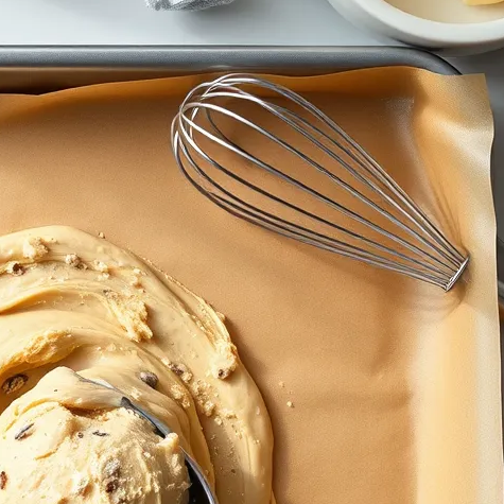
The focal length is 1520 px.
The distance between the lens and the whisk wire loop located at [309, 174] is 48 centimeters.
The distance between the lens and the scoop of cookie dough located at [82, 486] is 44 centimeters.
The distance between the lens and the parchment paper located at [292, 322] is 48 centimeters.
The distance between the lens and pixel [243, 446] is 48 centimeters.
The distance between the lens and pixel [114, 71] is 47 centimeters.
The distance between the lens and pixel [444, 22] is 47 centimeters.
